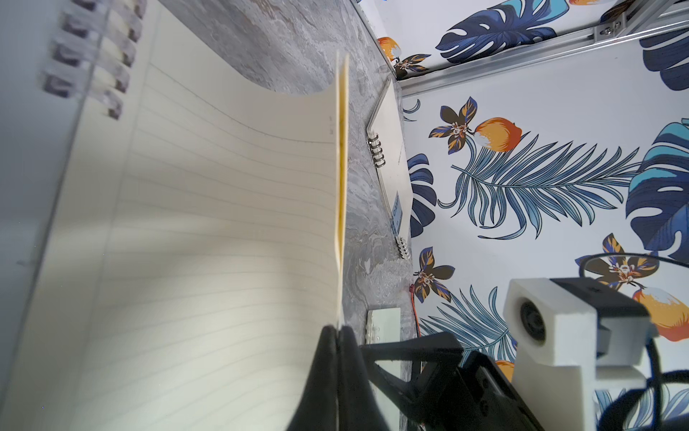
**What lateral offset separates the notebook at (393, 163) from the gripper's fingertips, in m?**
It's 0.095m to the right.

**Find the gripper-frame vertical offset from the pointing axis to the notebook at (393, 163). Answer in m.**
It's 0.044m down in the gripper's frame.

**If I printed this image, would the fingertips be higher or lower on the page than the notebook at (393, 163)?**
The fingertips are lower in the image.

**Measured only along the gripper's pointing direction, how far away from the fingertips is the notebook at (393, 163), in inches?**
About 13.6in along the axis.

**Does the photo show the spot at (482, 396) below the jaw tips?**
Yes.

